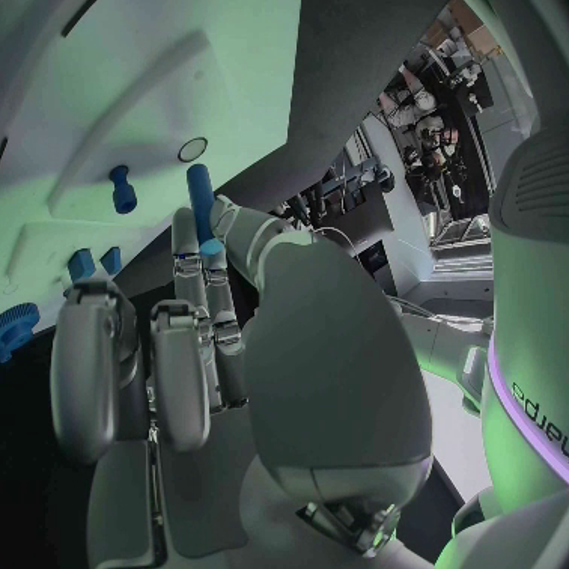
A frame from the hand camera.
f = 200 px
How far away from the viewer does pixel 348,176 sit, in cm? 133.5 cm
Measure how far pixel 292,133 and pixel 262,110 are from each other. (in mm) 95 mm
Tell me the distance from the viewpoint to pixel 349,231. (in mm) 1416 mm
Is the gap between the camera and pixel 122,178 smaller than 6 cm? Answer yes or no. no
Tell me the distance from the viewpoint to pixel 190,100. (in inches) 3.1 in
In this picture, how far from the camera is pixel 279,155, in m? 0.260 m
